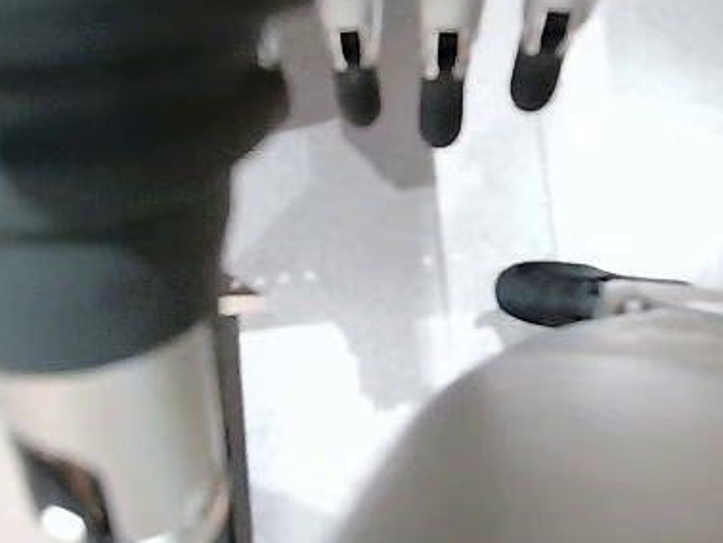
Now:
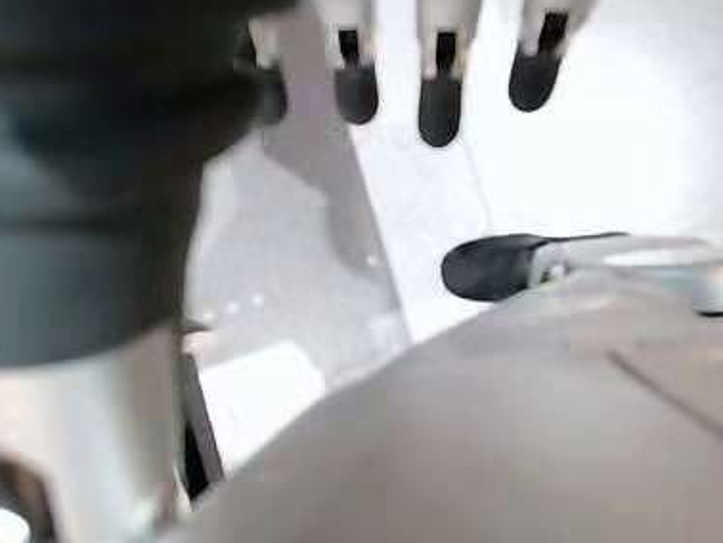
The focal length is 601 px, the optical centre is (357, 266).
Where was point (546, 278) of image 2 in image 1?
[621, 310]
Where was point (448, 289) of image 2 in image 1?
[500, 305]
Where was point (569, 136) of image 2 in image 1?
[652, 177]
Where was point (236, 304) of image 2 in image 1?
[288, 276]
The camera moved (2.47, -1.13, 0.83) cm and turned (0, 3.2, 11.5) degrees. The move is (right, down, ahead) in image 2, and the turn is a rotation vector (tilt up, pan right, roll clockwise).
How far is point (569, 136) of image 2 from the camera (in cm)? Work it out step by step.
Match in image 1: (652, 177)
Lens distortion: small
With the camera's turn undone = (652, 177) rotated by (0, -3.2, -11.5) degrees = (589, 127)
Disparity in x = 589 - 569 = 20 px
Pixels from centre = 589 - 357 = 232 px
Depth = (focal length · move right - pixels from centre · move ahead) / disparity = (601 · 2.47 - 232 · 0.83) / 20 = (1484.47 - 192.56) / 20 = 1291.91 / 20 = 64.6 cm
